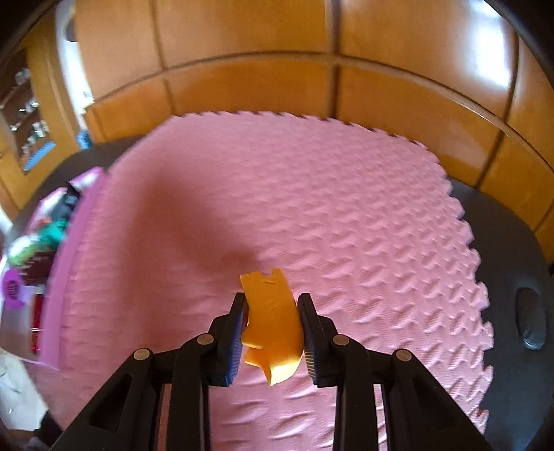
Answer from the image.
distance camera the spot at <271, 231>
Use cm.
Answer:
19.6 cm
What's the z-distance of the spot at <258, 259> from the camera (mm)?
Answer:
178 mm
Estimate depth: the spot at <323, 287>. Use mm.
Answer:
161 mm
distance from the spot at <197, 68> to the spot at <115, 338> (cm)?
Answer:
49.1 cm
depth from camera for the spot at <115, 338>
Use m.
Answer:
0.130 m
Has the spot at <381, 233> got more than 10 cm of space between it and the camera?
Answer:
yes
